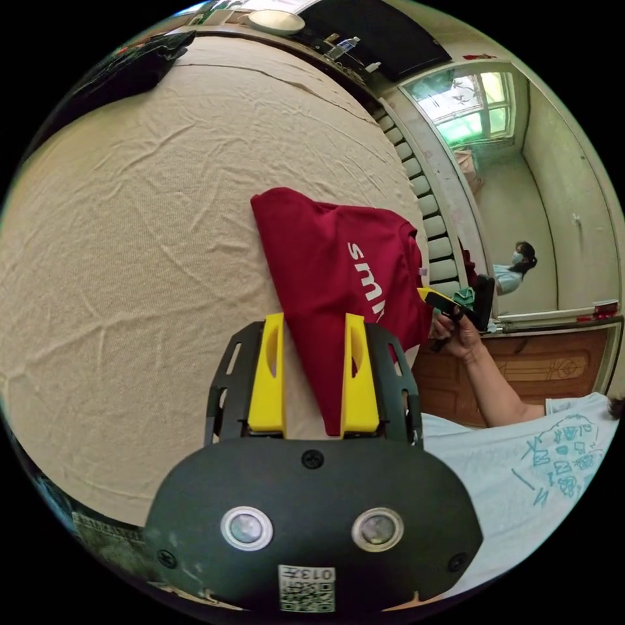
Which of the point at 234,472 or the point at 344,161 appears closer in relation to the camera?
the point at 234,472

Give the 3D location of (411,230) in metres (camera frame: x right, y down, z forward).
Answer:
(0.188, -0.172, 0.306)

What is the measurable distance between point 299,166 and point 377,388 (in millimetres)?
284

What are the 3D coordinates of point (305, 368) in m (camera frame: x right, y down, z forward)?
(-0.011, 0.051, 0.179)

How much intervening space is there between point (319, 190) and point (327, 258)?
0.443 feet

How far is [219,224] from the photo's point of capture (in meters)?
0.14

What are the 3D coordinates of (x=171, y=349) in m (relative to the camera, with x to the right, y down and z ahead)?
(-0.113, 0.025, 0.117)

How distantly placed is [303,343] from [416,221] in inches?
23.13

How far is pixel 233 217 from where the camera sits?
152 millimetres

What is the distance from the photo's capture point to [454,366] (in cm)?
107.3

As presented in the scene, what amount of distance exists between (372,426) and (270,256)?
0.516ft

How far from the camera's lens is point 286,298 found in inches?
6.66

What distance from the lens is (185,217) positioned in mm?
123

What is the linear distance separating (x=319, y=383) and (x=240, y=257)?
0.14 m

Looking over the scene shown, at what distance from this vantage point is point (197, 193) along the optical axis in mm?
128

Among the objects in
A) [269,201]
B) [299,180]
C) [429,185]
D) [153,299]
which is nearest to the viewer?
[153,299]

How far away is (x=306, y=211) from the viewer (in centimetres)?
16.7

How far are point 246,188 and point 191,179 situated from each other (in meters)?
0.06

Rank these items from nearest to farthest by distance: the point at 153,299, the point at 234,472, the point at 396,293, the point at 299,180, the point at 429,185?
the point at 234,472, the point at 153,299, the point at 299,180, the point at 396,293, the point at 429,185

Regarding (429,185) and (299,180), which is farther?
(429,185)

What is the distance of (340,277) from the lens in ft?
0.60

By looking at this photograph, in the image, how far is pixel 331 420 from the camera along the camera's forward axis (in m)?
0.19

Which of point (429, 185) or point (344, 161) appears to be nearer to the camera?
point (344, 161)
